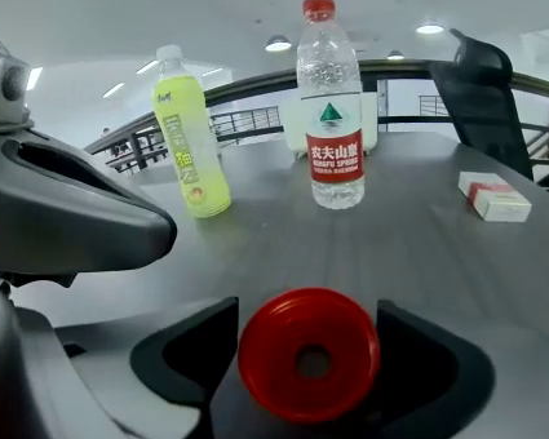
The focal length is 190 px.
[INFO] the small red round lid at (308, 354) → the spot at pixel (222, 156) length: 0.553 meters.
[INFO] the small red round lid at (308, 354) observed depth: 0.100 meters.
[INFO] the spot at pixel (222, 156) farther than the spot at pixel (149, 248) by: 0.480 meters.
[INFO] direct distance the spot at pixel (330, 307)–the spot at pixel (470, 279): 0.104 meters.
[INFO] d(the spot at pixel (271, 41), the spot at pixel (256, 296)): 4.480 meters.
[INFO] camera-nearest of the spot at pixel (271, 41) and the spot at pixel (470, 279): The spot at pixel (470, 279).
